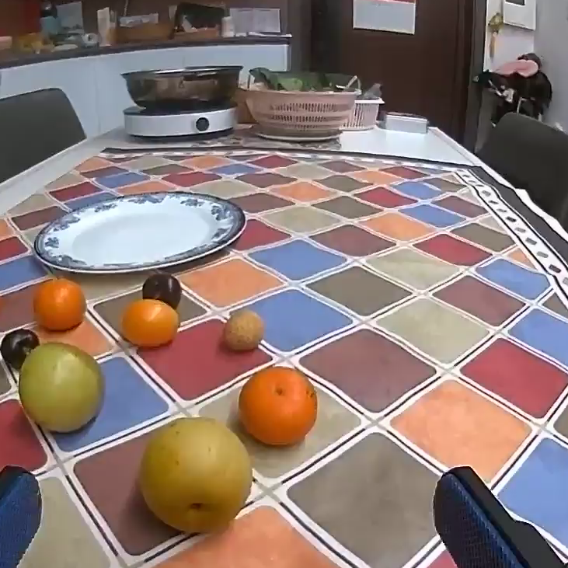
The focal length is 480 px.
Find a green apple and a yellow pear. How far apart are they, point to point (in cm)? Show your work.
Green apple: at (61, 388), depth ≈ 23.1 cm
Yellow pear: at (196, 473), depth ≈ 18.0 cm
Difference in the image plane ≈ 7.7 cm
Depth difference = 23.1 - 18.0 = 5.1 cm
Distance = sqrt(difference in the image plane^2 + depth difference^2) = sqrt(7.7^2 + 5.1^2) = 9.2 cm
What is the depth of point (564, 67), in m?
1.502
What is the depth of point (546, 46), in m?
1.630
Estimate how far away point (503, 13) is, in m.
1.715
